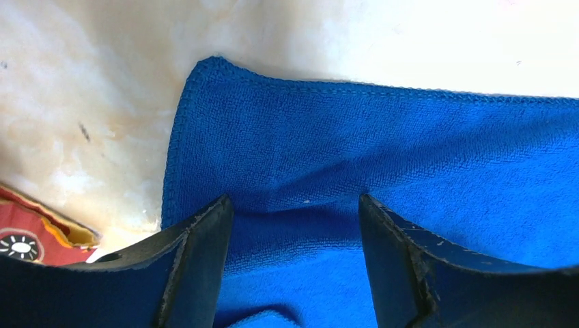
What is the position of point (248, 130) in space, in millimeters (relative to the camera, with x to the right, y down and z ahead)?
(-21, -15, 132)

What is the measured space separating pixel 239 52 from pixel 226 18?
13mm

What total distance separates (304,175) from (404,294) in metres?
0.074

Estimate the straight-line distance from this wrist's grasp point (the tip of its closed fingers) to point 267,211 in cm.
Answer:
1.6

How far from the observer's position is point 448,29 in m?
0.120

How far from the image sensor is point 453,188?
16.9 cm

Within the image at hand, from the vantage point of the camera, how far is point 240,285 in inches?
7.76

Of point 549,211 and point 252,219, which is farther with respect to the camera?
point 549,211

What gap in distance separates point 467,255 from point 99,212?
16.2 cm

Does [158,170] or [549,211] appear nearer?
[158,170]

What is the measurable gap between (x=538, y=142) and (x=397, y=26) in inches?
4.02

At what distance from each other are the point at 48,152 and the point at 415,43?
0.167 m

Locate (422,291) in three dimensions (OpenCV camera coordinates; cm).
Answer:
(3.3, 3.3, 7.5)

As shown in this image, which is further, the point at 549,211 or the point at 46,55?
the point at 549,211

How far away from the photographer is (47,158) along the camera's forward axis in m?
0.131

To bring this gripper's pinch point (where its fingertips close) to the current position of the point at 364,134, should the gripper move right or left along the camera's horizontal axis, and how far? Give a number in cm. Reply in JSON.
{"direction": "right", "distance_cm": 3.3}

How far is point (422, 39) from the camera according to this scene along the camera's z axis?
0.121 meters

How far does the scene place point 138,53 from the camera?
4.46 inches

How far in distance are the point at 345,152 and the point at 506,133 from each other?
0.084 meters

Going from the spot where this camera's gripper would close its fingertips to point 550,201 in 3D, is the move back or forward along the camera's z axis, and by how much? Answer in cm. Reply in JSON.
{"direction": "forward", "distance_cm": 3.4}

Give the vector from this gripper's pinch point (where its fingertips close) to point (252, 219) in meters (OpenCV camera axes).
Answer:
(-0.022, 0.010, 0.004)

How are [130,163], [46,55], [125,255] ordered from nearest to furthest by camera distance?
[125,255], [46,55], [130,163]

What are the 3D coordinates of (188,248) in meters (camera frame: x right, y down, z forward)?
(-0.033, 0.026, 0.091)

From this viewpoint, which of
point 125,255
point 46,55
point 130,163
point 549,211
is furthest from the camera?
point 549,211

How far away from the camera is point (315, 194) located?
0.151m

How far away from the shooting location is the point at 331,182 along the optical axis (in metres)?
0.150

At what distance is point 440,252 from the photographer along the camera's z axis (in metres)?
0.078
